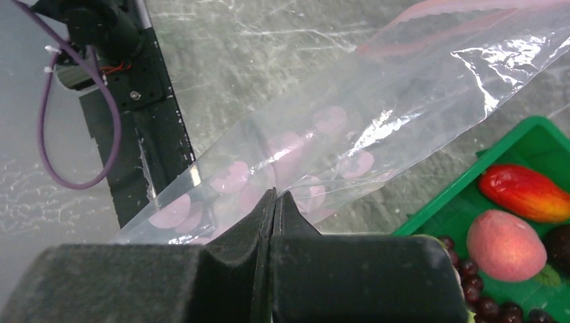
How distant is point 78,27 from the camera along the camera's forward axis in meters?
0.315

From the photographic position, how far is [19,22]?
43.0 cm

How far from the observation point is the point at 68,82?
40.7 cm

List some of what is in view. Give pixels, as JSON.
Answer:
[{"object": "zip-top bag", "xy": [403, 101]}]

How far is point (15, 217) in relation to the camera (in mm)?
380

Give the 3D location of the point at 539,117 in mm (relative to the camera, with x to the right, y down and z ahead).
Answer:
(285, -49, 329)

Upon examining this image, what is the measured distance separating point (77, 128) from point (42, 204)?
0.359ft

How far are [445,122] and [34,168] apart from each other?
49.2 centimetres

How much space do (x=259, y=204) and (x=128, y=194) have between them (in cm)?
32.9

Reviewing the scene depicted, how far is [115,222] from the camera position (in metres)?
0.376

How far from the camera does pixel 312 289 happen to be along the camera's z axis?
1.20 inches

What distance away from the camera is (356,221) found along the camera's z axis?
37.3cm

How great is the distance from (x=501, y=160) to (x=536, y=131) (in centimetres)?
5.5

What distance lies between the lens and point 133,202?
37.8cm

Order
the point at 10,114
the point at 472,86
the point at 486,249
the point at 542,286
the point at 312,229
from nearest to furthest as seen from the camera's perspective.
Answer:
the point at 312,229 < the point at 472,86 < the point at 486,249 < the point at 542,286 < the point at 10,114

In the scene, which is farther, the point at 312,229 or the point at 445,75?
the point at 445,75

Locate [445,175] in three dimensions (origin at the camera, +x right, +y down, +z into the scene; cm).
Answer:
(20.3, 2.1, 38.1)

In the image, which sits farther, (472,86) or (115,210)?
(115,210)
